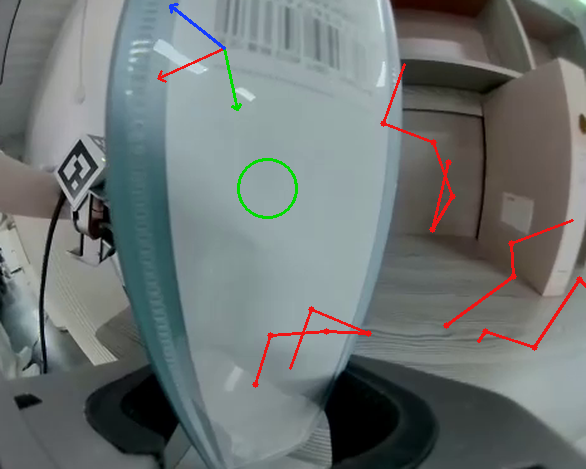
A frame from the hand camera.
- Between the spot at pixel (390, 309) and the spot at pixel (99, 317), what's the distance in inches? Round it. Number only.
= 35
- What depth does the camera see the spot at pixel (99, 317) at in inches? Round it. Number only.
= 17
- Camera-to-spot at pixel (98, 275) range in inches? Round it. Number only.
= 18
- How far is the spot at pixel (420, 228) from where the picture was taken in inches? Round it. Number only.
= 17
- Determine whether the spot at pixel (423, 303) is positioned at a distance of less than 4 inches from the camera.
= No.
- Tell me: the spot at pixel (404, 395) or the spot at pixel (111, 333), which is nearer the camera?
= spot at pixel (404, 395)
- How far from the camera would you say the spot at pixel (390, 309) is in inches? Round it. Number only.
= 8
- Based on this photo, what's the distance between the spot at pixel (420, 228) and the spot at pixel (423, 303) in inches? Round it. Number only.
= 11
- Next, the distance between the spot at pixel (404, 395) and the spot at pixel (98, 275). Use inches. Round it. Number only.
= 33
